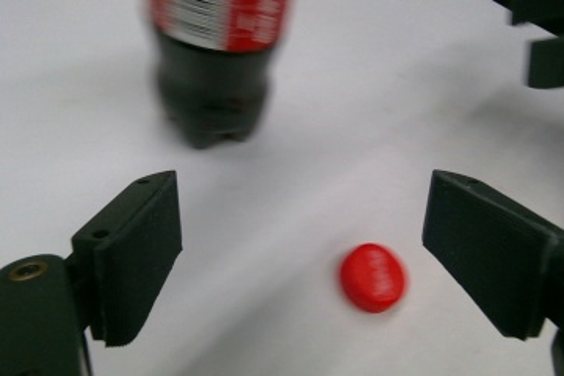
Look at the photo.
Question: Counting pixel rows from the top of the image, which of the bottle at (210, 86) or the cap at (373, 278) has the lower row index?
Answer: the bottle

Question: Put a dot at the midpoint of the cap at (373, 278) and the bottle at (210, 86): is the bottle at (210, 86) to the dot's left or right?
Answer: left

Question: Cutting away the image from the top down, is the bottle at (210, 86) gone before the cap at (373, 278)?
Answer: yes

